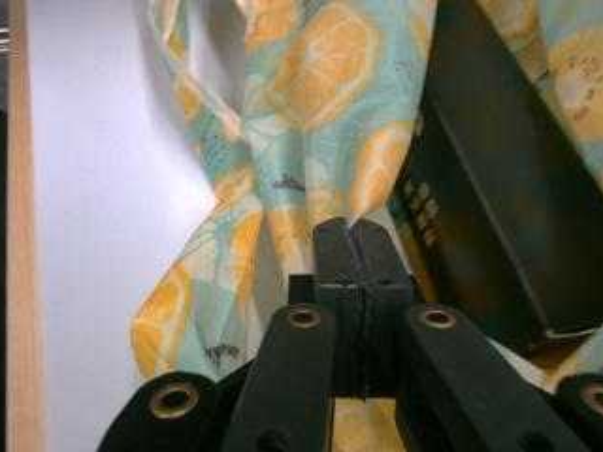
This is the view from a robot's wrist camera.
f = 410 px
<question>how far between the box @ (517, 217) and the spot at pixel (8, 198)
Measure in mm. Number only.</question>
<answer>193</answer>
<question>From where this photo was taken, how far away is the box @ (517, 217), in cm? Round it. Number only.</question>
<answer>13</answer>
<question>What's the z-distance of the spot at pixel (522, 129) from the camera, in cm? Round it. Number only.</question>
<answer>14</answer>
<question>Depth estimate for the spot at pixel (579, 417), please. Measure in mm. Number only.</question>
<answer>53</answer>
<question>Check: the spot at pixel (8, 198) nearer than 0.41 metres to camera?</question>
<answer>yes</answer>
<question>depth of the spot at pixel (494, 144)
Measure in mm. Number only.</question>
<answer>140</answer>
